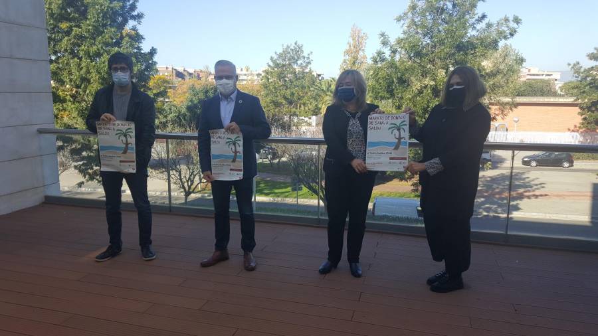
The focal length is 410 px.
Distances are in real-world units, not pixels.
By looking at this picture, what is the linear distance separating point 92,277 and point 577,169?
4394 mm

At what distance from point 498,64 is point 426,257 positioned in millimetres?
22307

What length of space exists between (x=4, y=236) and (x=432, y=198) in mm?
4234

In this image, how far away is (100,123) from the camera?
3.56 m

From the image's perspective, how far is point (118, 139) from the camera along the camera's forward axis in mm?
3541

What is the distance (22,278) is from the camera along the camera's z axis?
10.6 feet

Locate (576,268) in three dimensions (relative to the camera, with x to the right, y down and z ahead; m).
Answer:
(2.37, 0.86, 3.54)

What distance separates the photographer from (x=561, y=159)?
388cm

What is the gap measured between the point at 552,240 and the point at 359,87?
8.34 feet

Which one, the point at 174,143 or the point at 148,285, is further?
the point at 174,143

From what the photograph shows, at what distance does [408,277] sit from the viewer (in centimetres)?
333

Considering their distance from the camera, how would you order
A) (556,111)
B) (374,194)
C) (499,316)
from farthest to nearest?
1. (556,111)
2. (374,194)
3. (499,316)

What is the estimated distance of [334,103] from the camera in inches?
128

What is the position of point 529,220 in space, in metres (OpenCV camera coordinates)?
(2.28, 0.52, 4.09)

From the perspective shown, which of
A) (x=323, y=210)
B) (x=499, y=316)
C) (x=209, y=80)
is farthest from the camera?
(x=209, y=80)

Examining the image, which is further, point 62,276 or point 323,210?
point 323,210

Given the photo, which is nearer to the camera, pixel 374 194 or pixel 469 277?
pixel 469 277

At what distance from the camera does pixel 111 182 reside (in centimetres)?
365

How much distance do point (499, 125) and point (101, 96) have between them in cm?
3817

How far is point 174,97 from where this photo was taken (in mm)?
42156

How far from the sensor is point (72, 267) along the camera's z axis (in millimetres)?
3471

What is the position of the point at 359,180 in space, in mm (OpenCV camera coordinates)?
(475, 102, 3266)

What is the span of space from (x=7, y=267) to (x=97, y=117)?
145cm
